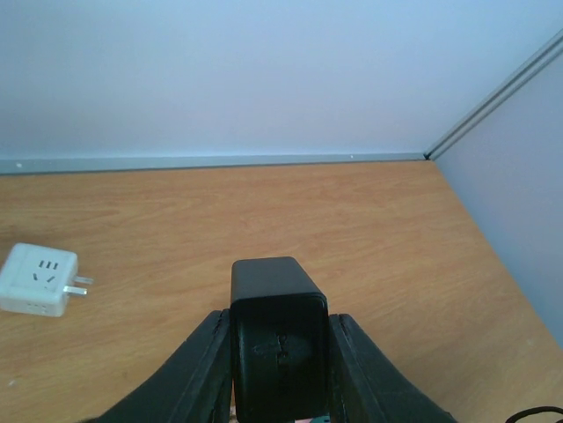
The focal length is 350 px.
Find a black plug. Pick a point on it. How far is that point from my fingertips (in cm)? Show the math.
Where the fingertips would meet: at (281, 331), depth ≈ 9.5 cm
Black plug: at (274, 282), depth ≈ 10.3 cm
Forward = object depth - fingertip depth = 10.3 - 9.5 = 0.8 cm
Right of the fingertips ≈ -0.2 cm
Down from the fingertips ≈ -1.2 cm
Total distance = sqrt(forward^2 + right^2 + down^2) = sqrt(0.8^2 + (-0.2)^2 + (-1.2)^2) = 1.5 cm
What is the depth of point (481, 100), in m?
0.802
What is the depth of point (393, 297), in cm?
59.7
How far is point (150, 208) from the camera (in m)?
0.491
